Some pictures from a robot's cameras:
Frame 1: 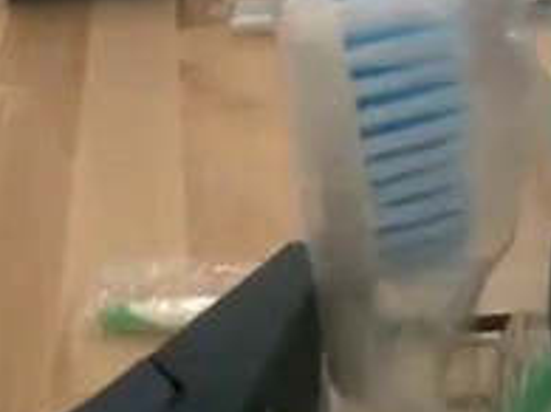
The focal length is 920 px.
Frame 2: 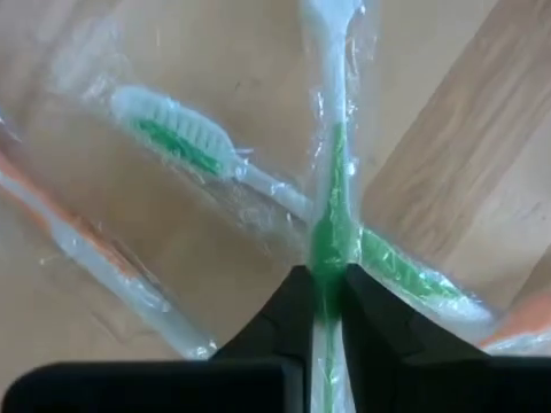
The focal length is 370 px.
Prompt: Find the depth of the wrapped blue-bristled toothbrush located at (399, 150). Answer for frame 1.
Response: 10.1 centimetres

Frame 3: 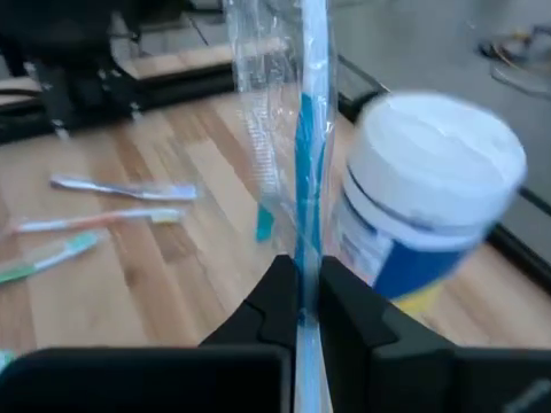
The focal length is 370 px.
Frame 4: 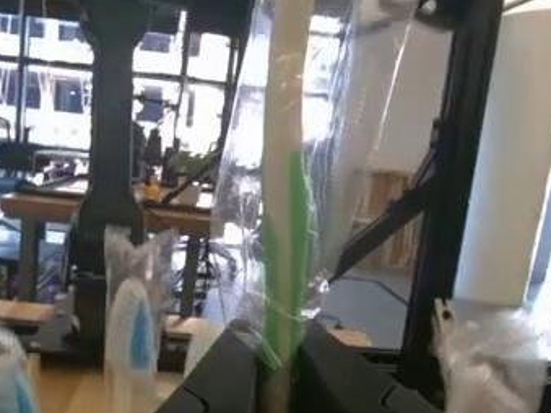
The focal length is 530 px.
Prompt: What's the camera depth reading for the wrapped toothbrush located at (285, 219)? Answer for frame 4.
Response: 9.2 centimetres

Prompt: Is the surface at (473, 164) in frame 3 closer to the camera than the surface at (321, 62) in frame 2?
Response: no

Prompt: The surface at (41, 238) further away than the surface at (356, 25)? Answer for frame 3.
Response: no

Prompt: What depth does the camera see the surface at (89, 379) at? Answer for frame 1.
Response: 29.9 centimetres

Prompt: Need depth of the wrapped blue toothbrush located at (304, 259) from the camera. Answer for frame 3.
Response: 9.9 centimetres

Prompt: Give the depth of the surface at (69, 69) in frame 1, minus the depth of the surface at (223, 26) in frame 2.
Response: 34.0 centimetres

